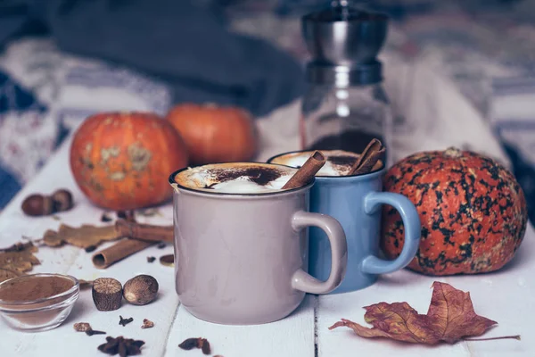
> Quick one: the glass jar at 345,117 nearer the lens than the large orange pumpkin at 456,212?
No
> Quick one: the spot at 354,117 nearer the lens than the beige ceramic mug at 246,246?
No
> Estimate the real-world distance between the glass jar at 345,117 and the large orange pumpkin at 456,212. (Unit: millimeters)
I get 246 millimeters.
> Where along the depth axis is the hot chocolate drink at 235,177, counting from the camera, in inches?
Close to 25.1 inches.
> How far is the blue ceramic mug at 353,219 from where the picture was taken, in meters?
0.666 meters, roughly.
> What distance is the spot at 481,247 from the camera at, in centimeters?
About 68.4 centimeters.
